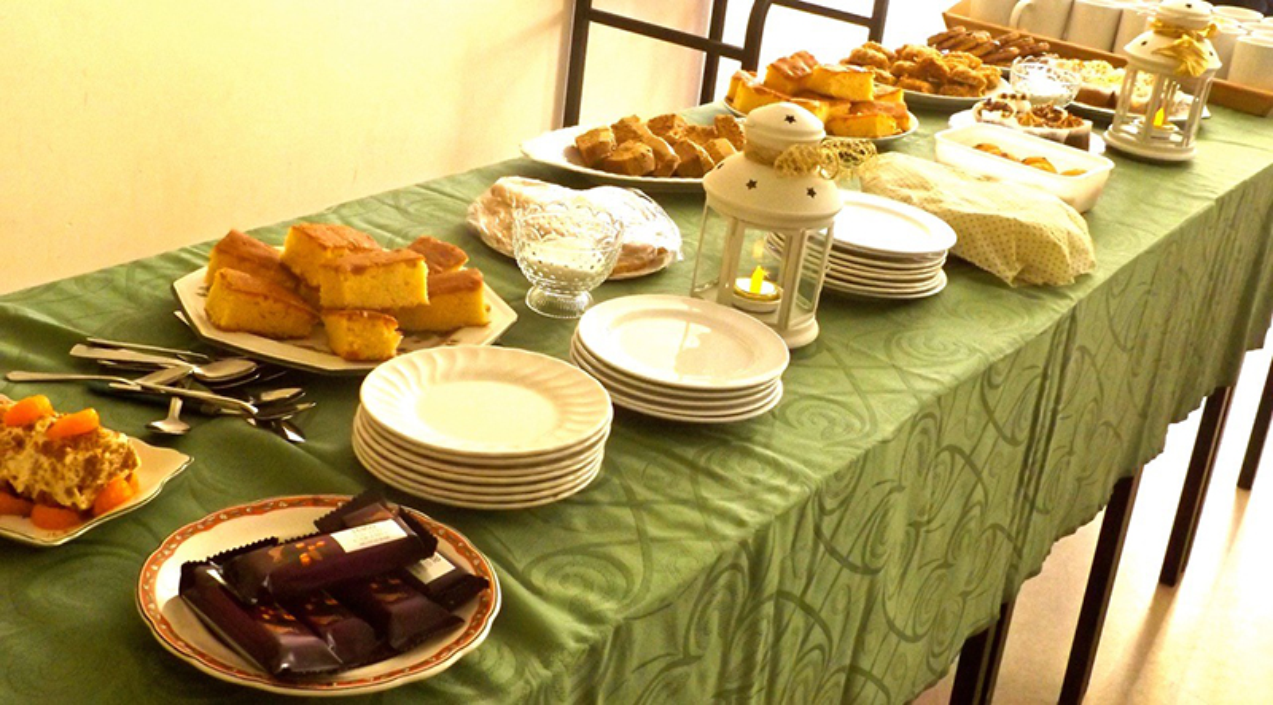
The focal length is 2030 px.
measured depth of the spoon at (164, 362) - 66.0in
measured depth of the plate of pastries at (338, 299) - 68.2in
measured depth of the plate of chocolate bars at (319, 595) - 54.7in
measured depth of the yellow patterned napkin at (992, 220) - 87.0in
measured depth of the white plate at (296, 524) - 58.3in
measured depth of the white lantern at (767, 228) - 73.3in
